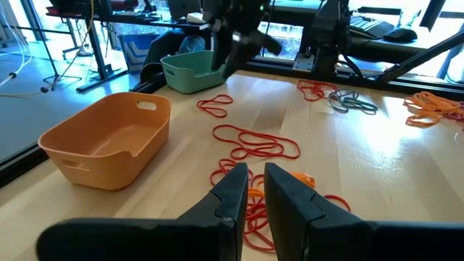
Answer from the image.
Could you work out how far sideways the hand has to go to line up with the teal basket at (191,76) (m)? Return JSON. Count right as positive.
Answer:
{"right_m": -0.101}
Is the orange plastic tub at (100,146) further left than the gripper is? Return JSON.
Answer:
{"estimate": true}
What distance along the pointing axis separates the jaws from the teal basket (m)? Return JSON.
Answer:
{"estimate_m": 0.402}
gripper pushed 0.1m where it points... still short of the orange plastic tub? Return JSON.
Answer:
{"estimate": true}
